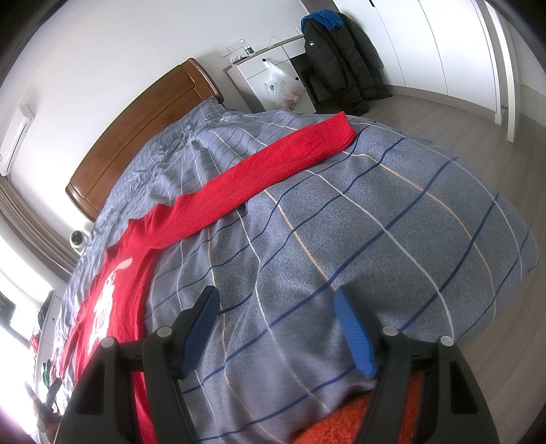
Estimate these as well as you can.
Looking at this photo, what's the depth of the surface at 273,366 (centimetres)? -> 10.6 cm.
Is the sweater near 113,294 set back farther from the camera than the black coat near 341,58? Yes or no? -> No.
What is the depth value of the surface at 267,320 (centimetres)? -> Its depth is about 12.4 cm.
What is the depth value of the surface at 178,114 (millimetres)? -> About 1430 mm.
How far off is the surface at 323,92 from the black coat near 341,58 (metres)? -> Best guess: 0.544 m.
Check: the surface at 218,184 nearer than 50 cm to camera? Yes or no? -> Yes.
